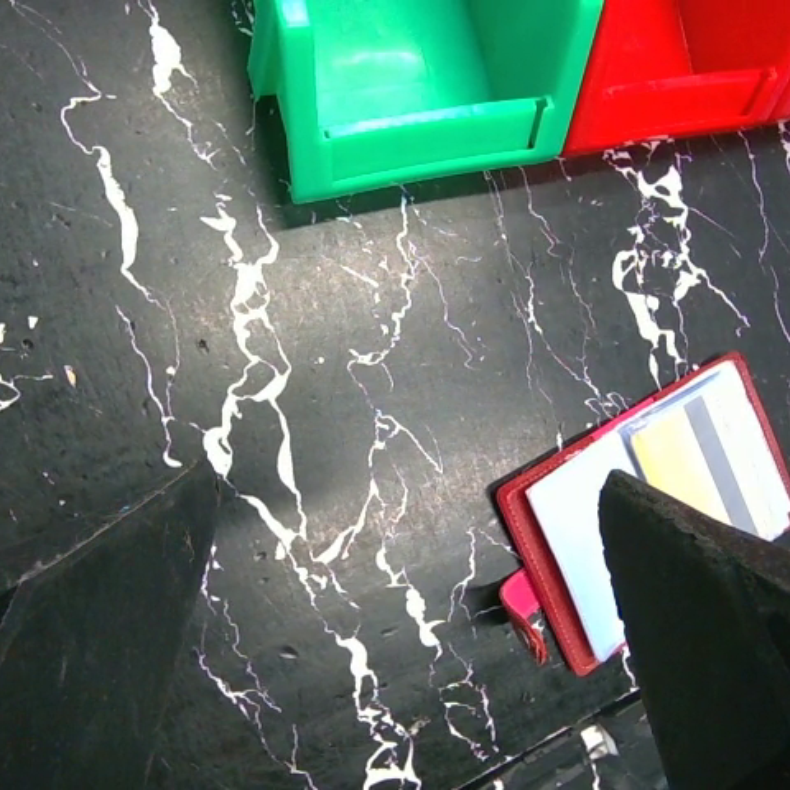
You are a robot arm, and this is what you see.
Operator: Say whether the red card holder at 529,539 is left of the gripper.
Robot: No.
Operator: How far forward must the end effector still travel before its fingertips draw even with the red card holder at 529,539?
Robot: Around 62 millimetres forward.
